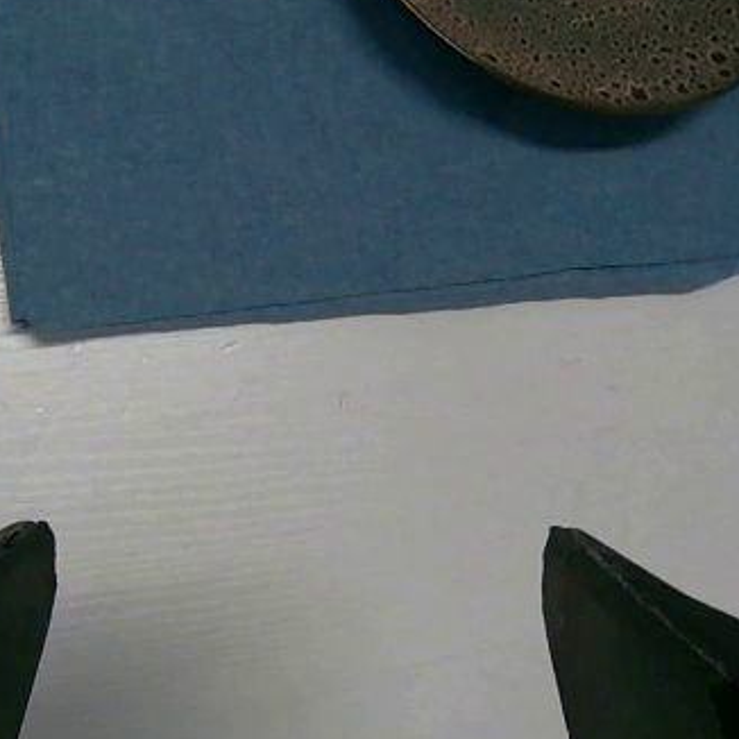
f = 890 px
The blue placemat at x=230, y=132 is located 0.215 m from the end effector's fingertips.
